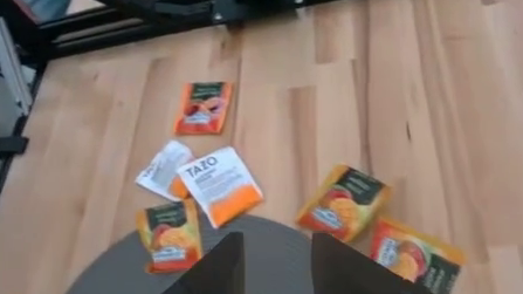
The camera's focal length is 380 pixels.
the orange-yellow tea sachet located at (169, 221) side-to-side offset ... 9.1 centimeters left
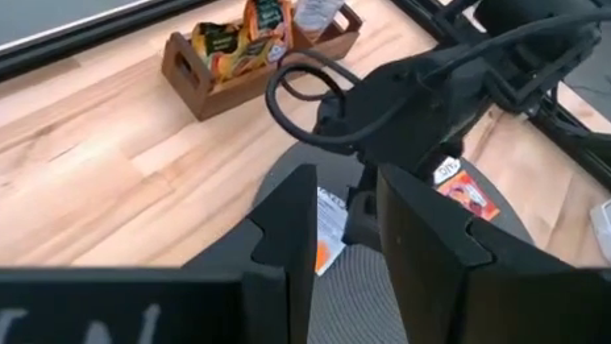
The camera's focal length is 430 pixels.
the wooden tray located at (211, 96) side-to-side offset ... 11.1 centimeters left
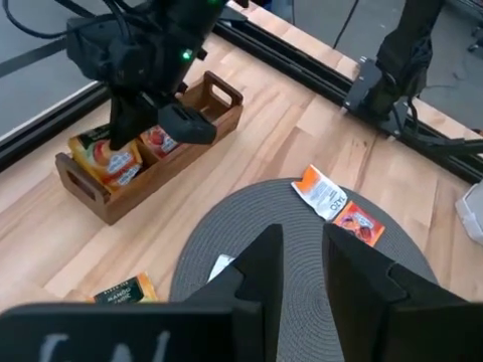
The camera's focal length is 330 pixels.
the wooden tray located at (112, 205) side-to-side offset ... 18.6 centimeters left
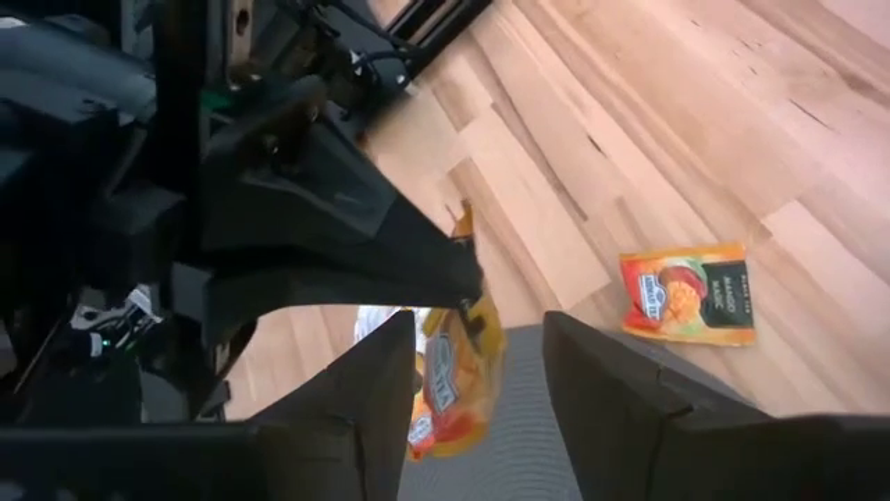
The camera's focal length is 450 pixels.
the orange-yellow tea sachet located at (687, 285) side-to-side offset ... 15.1 centimeters right
